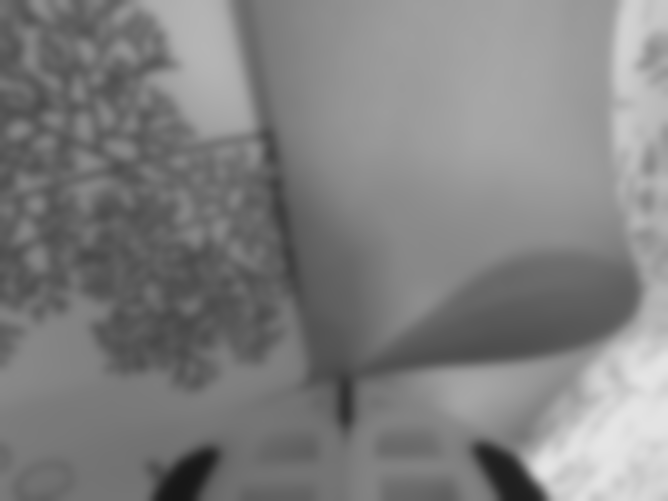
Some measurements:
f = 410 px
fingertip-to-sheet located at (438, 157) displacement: right by 19 millimetres, up by 52 millimetres and forward by 16 millimetres
